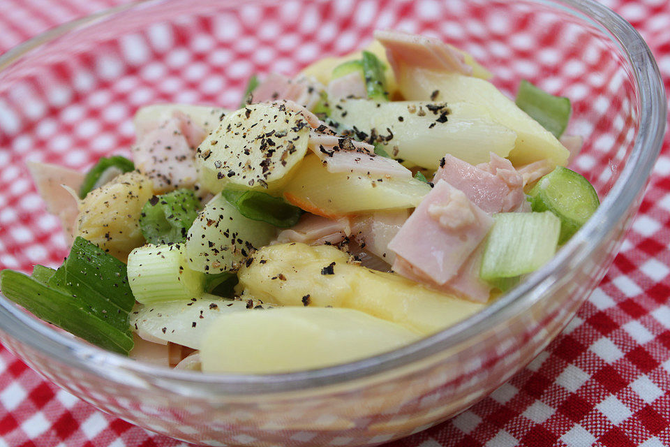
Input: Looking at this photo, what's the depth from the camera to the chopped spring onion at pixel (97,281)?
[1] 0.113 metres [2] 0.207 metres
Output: 2
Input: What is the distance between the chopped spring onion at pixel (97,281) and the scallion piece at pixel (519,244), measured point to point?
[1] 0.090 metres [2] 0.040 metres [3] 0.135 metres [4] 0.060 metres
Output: 1
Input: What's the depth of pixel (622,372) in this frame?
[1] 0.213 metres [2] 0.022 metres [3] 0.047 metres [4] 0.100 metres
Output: 1
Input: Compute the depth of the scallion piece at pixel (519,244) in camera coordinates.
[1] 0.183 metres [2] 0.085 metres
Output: 1
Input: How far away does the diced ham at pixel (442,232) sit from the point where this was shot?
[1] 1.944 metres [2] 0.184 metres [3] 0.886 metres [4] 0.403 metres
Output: 2
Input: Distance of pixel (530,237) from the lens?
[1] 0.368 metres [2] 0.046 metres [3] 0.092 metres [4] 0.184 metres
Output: 4
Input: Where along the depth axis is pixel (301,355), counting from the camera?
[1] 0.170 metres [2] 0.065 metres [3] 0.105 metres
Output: 1
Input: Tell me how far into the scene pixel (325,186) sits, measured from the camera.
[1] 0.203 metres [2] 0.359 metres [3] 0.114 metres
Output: 1
